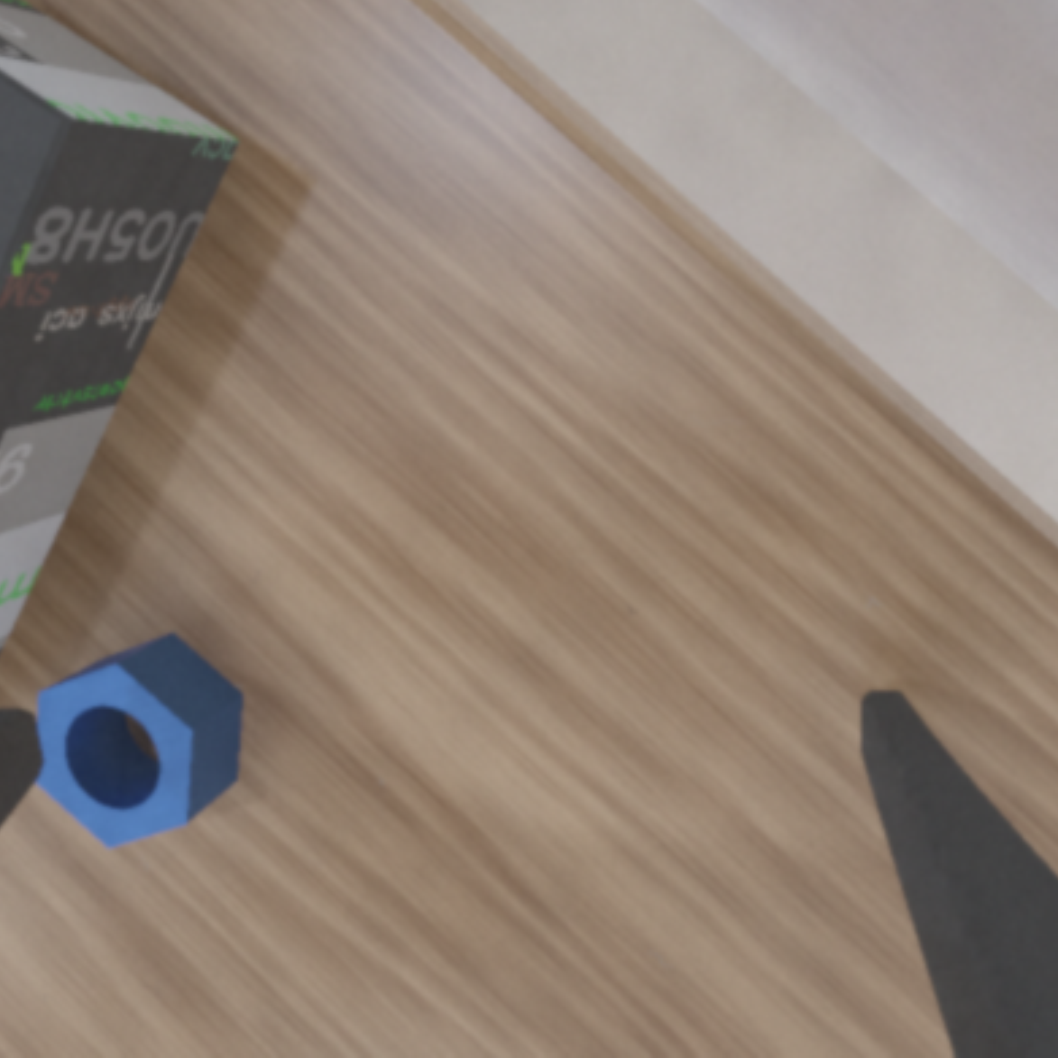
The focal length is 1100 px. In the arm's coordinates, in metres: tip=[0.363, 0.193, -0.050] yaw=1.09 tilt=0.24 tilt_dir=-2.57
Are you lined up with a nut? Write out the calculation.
Nut: at (109, 753)
Going straight down, the gripper lands at: (493, 677)
Gap right in the picture ≈ -0.062 m
Gap up in the picture ≈ -0.015 m
Picture right, in the arm's axes = (cos(yaw), sin(yaw)) = (cos(1.09), sin(1.09)) = (0.462, 0.887)
Picture up, in the arm's axes = (-sin(yaw), cos(yaw)) = (-0.887, 0.462)
Move = gap right · picture right + gap up · picture up = -0.062 · (0.462, 0.887) + (-0.015) · (-0.887, 0.462) = (-0.015, -0.062) m
Target = tip + move = (0.363, 0.193) + (-0.015, -0.062) = (0.348, 0.131) m
Distance to move = √((-0.015)² + (-0.062)²) = 0.064 m
Lined up (within 0.02 m)? 0.064 ≥ 0.02, so no
